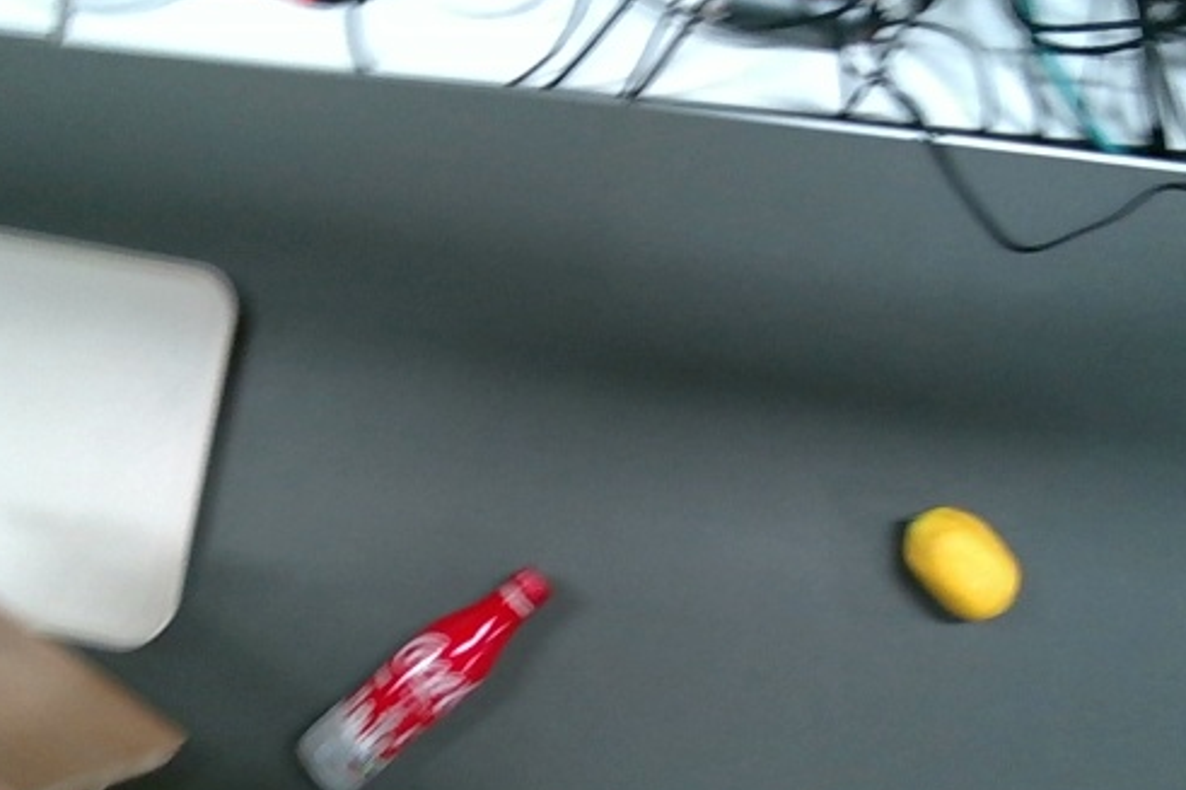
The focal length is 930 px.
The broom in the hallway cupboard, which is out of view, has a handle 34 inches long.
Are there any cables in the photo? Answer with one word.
Yes

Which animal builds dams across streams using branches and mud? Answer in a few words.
The beaver

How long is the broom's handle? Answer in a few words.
34 inches

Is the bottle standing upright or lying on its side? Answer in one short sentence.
The bottle is lying on its side.

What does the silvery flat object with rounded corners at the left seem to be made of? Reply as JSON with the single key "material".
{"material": "metal"}

need width of the red bottle at <421, 687>
Answer in cm.
About 5.1 cm.

Give the true size of the red bottle at <421, 687> along its longest axis. Answer in cm.
About 20.4 cm.

